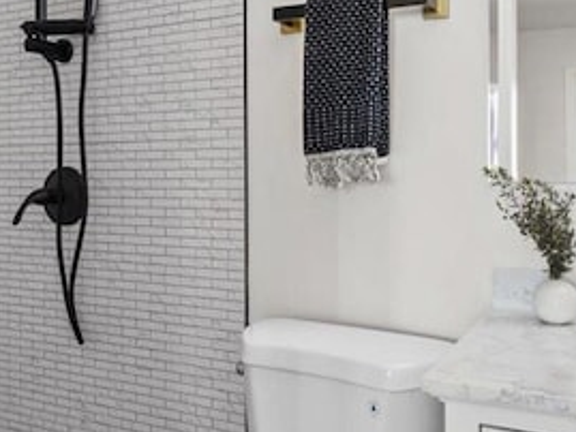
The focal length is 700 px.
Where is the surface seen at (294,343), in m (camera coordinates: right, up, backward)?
(0.02, -0.26, -1.47)

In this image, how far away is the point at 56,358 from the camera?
7.13 ft

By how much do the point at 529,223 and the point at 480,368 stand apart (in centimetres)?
40

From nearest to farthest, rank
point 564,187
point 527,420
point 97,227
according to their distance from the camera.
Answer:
1. point 527,420
2. point 564,187
3. point 97,227

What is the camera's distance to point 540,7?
140cm

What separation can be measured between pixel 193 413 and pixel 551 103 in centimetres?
122

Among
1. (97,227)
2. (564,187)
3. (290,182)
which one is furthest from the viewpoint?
(97,227)

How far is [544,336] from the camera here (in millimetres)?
1267

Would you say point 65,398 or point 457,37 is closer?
point 457,37

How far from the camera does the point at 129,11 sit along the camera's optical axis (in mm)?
1959

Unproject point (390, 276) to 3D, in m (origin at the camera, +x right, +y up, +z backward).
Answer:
(0.24, -0.14, -1.61)

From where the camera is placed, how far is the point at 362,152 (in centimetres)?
150

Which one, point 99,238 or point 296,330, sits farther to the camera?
point 99,238

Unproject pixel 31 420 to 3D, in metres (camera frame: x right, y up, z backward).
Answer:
(-0.77, -0.61, -2.24)

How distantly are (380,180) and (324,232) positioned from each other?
200 millimetres

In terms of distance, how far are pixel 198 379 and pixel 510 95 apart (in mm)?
1103

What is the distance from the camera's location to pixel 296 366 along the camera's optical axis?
144 cm

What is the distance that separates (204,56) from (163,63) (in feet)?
0.45

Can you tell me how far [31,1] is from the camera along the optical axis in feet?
7.16

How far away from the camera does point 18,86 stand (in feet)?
7.28

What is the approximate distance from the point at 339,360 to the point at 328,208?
0.42 m

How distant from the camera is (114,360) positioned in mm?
2057

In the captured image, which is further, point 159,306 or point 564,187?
point 159,306
